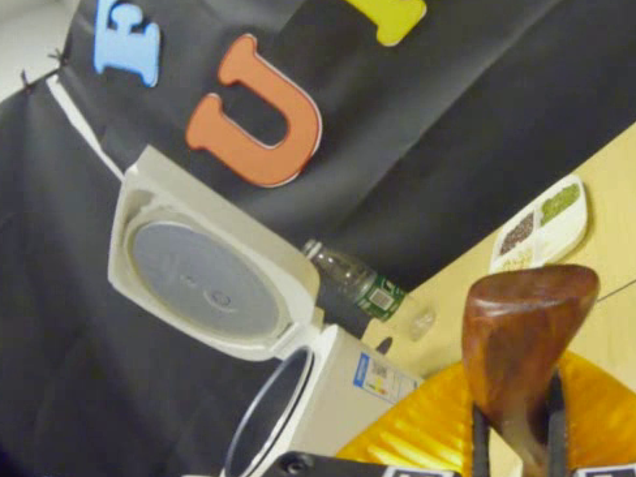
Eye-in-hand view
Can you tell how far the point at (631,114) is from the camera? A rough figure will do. 0.55 metres
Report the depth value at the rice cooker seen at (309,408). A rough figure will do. 0.30 metres
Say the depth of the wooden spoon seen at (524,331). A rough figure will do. 0.08 metres
